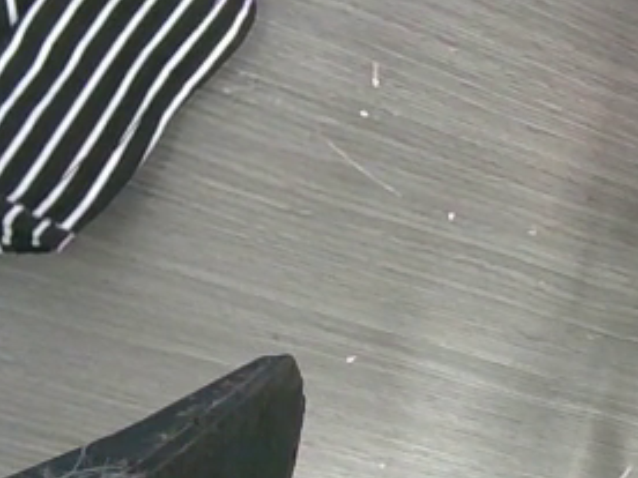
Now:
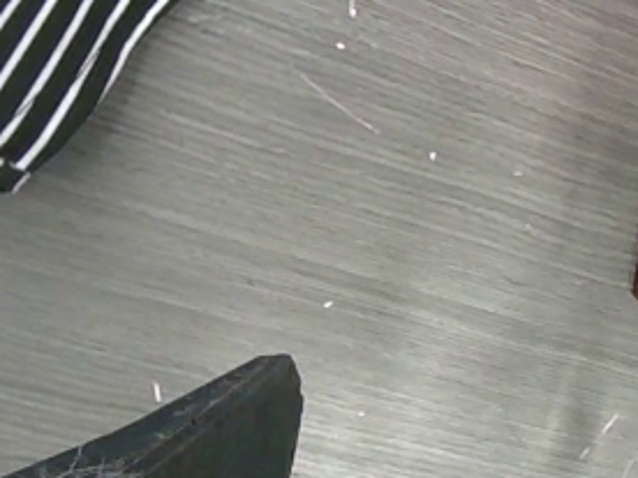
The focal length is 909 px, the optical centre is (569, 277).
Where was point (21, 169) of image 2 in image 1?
[66, 229]
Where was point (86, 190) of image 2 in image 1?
[123, 250]
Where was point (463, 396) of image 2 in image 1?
[481, 448]
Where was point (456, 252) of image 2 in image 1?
[474, 309]
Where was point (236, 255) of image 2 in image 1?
[264, 311]
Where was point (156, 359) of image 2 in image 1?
hidden
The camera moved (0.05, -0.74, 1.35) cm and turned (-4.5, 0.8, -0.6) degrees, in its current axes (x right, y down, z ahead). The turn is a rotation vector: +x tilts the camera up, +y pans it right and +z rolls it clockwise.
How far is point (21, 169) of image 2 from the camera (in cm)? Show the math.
Match in image 1: (66, 229)
Lens distortion: too large to triangulate
Depth by eye ≈ 28.6 cm
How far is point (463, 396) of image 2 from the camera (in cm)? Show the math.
Match in image 1: (481, 448)
Lens distortion: small
Without the rotation = (481, 448) rotated by (4.5, -0.8, 0.6) degrees = (468, 374)
Disparity in y = 374 - 396 = -22 px
Pixels from centre = 374 - 277 = 97 px
Depth = (focal length · move down - pixels from centre · move ahead) / disparity = (909 · (-0.74) - 97 · 1.35) / (-22) = (-672.66 - 130.95) / (-22) = -803.61 / (-22) = 36.5 cm
